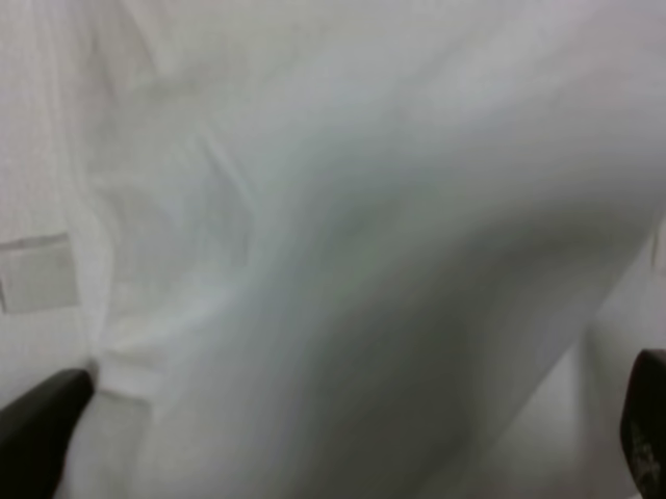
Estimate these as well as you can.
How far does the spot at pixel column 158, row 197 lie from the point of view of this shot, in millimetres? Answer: It's about 130 mm away.
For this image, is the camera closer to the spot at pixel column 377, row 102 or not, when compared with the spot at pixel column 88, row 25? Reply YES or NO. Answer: NO.
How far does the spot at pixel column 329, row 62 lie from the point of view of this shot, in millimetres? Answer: Depth: 141 mm.
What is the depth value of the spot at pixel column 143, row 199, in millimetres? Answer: The depth is 129 mm.
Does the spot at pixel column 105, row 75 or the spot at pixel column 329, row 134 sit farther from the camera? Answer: I think the spot at pixel column 329, row 134.
